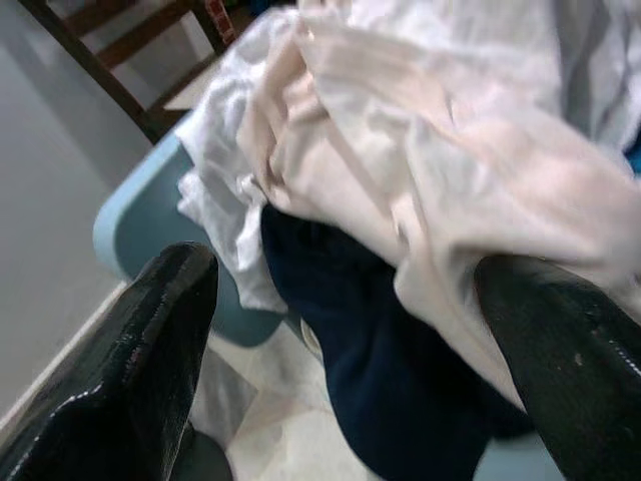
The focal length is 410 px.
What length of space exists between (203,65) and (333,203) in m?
1.00

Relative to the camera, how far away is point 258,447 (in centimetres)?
82.2

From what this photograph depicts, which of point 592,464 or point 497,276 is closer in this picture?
point 592,464

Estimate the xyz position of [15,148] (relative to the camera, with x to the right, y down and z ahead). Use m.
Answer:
(-0.655, -0.198, 0.850)

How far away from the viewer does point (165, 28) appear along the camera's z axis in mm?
992

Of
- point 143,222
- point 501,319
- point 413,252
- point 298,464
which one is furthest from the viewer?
point 298,464

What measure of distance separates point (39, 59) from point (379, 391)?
3.417 ft

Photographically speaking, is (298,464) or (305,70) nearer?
(305,70)

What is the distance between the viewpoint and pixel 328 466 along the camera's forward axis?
0.77m

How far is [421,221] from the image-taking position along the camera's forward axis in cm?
11.9

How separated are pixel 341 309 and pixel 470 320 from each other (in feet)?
0.36

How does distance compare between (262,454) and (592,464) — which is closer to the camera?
(592,464)

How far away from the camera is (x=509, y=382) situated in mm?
97

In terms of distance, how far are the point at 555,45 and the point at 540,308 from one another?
108mm

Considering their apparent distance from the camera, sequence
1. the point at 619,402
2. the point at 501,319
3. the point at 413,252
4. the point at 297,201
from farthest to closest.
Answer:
the point at 297,201
the point at 413,252
the point at 501,319
the point at 619,402

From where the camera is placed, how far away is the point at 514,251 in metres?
0.09

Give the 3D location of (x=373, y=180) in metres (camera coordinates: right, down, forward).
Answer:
(0.019, -0.023, 0.156)

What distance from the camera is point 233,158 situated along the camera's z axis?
288 millimetres

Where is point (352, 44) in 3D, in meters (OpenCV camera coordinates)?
(0.012, -0.082, 0.168)

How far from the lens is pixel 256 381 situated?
0.91 metres

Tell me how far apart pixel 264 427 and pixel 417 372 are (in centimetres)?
76.8

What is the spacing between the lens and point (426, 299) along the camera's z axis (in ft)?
0.36

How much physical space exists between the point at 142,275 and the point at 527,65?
0.454 ft
